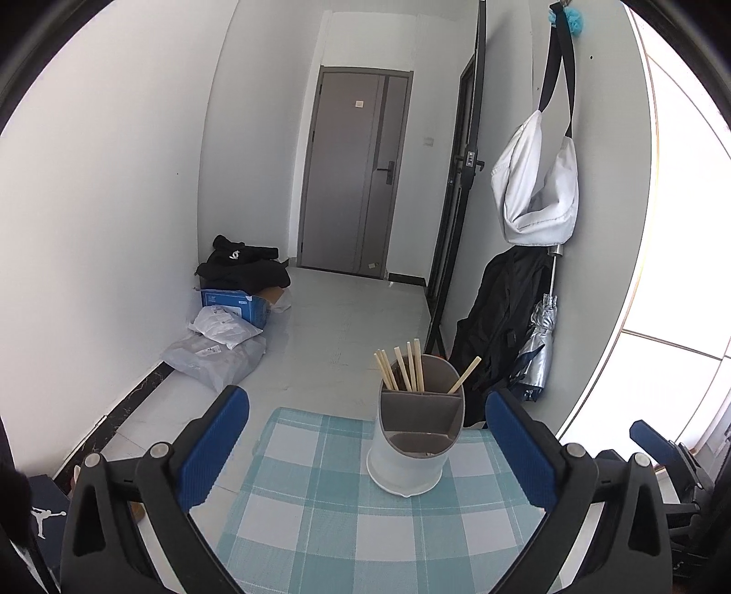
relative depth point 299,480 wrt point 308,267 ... -2370 mm
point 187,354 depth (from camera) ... 1003 mm
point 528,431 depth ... 74 mm
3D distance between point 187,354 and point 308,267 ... 1826 mm
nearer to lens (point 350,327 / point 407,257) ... Point 350,327
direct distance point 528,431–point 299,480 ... 365 mm
